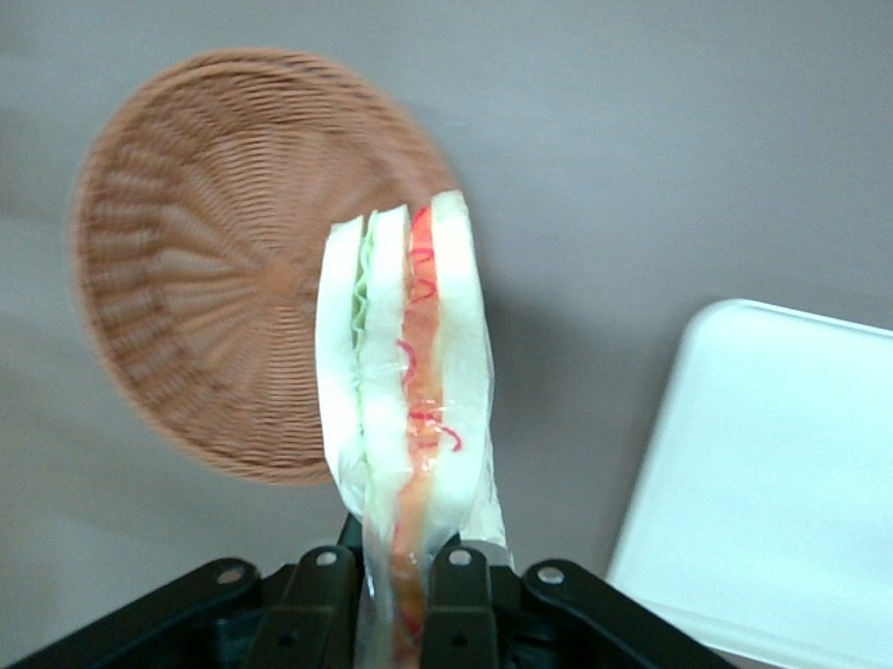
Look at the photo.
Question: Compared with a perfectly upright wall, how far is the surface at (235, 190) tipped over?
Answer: 88 deg

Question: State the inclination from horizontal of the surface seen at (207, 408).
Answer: 52 deg

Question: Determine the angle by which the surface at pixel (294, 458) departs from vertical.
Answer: 32 deg

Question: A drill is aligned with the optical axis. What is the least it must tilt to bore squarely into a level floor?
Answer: 15 deg

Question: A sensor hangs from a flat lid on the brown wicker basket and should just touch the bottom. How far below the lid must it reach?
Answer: 4.5cm

